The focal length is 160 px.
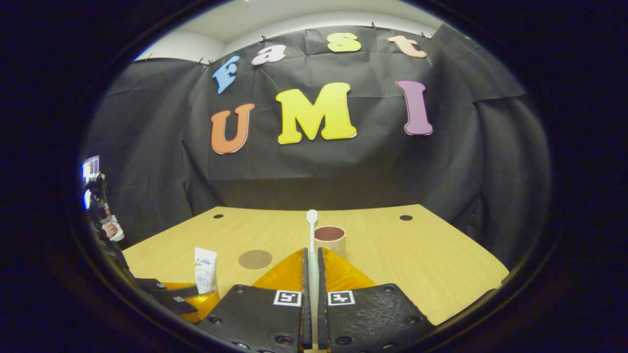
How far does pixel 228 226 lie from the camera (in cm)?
56.5

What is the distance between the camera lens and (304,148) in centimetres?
68.9

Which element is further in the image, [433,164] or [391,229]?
[433,164]

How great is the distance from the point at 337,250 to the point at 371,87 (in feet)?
2.40

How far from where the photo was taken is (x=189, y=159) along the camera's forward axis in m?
0.79

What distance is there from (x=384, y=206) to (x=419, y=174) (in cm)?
24.2

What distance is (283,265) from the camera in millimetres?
104

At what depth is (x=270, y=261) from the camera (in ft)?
1.13

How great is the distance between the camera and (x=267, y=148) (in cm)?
72.1

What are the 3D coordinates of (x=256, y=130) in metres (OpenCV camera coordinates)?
(-0.302, -0.292, 0.724)

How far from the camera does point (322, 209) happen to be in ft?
2.46

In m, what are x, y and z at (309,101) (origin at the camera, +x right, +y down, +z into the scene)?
(-0.027, -0.421, 0.649)

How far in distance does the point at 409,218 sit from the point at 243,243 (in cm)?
61.7

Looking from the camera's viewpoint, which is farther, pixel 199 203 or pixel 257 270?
pixel 199 203

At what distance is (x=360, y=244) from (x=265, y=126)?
0.71 metres

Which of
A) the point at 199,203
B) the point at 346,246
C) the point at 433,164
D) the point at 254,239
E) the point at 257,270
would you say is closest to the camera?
the point at 257,270

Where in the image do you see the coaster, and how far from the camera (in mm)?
(255,259), 352 mm

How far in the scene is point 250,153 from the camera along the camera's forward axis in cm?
73.8

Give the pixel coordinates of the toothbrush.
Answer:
(312, 245)
